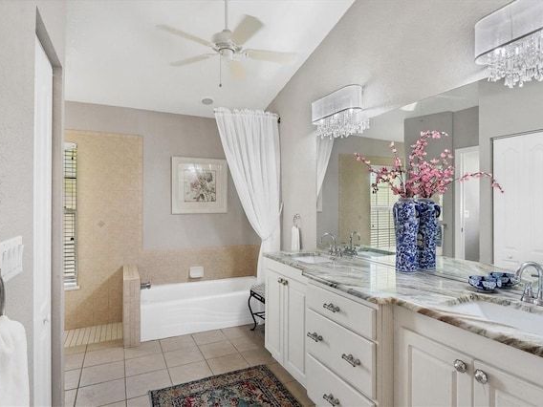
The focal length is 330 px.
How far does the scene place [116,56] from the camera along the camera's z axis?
3074 mm

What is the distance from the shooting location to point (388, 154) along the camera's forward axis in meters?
2.44

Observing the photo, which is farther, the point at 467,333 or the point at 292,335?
the point at 292,335

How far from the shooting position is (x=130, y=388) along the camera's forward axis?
2.56m

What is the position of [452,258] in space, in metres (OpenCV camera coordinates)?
(1.11, 0.34, 2.01)

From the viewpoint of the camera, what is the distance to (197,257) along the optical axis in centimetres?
432

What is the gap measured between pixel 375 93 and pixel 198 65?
181 cm

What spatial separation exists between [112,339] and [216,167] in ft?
7.62

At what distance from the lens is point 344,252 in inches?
114

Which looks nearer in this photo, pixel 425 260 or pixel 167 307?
pixel 425 260

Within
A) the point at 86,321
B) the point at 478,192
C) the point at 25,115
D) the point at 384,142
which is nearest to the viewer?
the point at 25,115

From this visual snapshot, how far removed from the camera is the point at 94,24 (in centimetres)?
268

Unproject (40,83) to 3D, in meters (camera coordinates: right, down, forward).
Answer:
(-1.13, -0.59, 1.63)

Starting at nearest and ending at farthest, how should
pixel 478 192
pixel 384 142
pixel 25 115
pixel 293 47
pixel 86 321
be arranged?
pixel 25 115 < pixel 478 192 < pixel 384 142 < pixel 293 47 < pixel 86 321

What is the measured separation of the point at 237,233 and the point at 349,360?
299 cm

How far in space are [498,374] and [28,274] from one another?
5.62 feet

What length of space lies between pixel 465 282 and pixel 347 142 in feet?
4.91

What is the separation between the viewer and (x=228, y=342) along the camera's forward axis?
3.36 meters

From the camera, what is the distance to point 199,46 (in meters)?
3.05

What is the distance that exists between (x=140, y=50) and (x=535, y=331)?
3.43 metres

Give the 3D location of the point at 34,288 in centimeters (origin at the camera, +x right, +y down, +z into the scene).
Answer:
(-106, 38, 150)

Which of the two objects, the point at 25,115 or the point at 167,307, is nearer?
the point at 25,115

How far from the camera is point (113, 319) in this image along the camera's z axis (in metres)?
3.91
